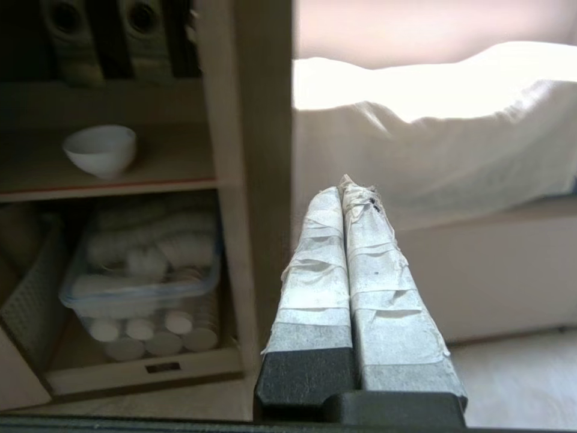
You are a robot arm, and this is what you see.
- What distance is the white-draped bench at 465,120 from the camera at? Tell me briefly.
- 65.5 centimeters or so.
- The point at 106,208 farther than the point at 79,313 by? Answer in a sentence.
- The point at 106,208 sits 19.3 centimeters further back.
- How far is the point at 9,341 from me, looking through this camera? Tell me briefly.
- 72.1 centimeters or so.
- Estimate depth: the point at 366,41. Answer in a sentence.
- Its depth is about 89.8 centimeters.
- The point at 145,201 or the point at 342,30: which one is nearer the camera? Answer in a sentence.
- The point at 342,30 is closest.
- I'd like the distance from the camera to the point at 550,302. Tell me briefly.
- Around 90.9 centimeters.
